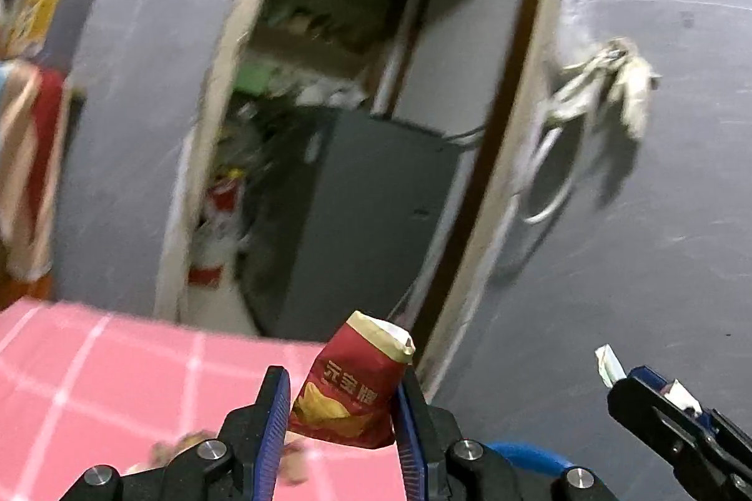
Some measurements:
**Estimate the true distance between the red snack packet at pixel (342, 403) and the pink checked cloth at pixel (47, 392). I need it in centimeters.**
The distance separating the red snack packet at pixel (342, 403) and the pink checked cloth at pixel (47, 392) is roughly 26.4 cm.

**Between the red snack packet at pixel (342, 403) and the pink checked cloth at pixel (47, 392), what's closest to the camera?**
Comparing the red snack packet at pixel (342, 403) and the pink checked cloth at pixel (47, 392), the smaller distance from the camera belongs to the red snack packet.

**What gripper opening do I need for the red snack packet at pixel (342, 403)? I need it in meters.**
The physical width of the red snack packet at pixel (342, 403) comes out to 0.027 m.

